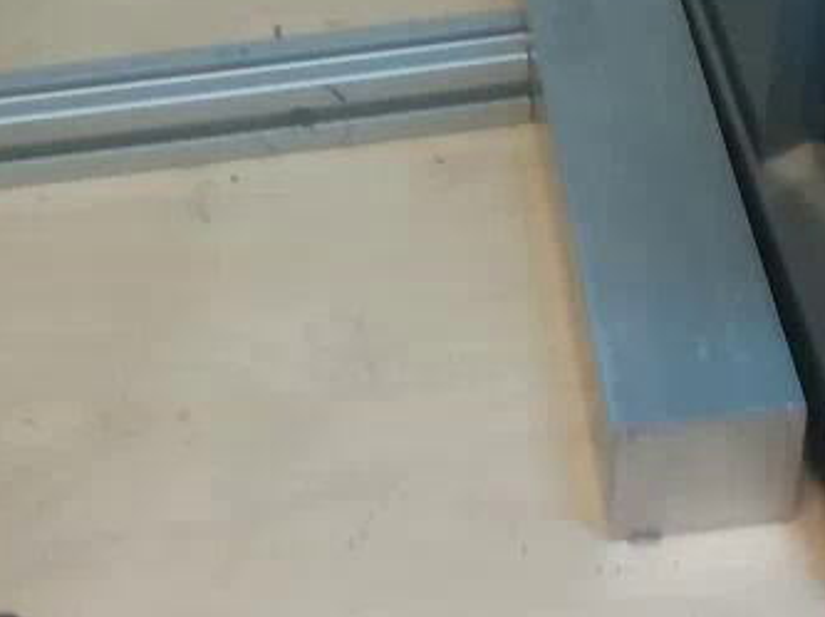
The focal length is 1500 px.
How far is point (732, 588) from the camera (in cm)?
40.5
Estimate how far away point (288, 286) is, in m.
0.498
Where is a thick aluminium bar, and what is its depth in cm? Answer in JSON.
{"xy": [439, 75], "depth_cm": 53.2}
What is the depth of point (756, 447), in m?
0.392
